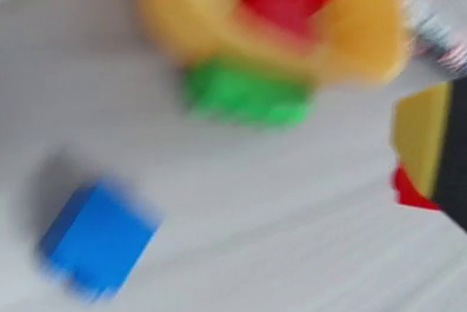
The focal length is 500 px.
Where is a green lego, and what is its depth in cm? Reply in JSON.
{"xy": [221, 88], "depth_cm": 23.8}
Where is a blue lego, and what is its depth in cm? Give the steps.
Location: (93, 245)
Edges: (69, 279), (128, 196)
Span in the image = sqrt((128 - 69)^2 + (279 - 196)^2) = 102 px
Physical span ≈ 4.2 cm
Distance from the camera = focal length * physical span / span in the image = 500 * 4.2 / 102 = 20.6 cm
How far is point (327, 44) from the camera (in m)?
0.32
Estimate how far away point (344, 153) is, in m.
0.33
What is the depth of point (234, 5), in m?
0.28
